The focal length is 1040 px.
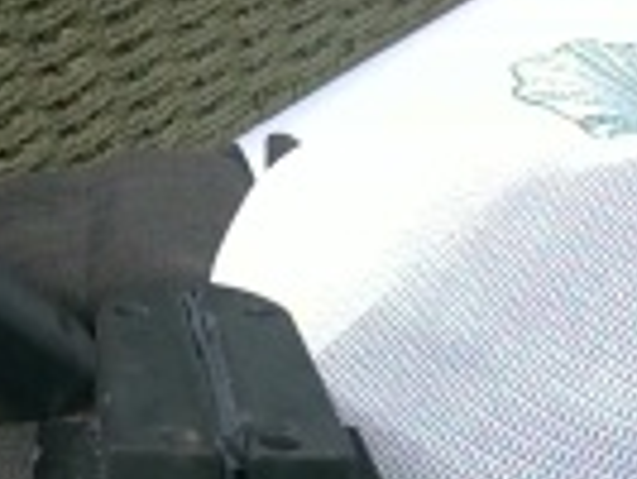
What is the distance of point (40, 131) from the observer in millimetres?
328

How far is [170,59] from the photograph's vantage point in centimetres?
35.5

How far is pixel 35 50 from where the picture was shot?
1.035 feet

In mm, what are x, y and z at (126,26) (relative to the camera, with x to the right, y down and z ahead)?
(-63, -69, 337)

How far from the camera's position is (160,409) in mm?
85

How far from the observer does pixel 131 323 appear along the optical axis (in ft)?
0.35

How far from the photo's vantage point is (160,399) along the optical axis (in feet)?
0.28

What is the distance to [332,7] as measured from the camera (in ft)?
1.32

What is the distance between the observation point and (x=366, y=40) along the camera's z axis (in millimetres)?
424

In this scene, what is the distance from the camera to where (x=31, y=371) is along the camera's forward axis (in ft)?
0.68
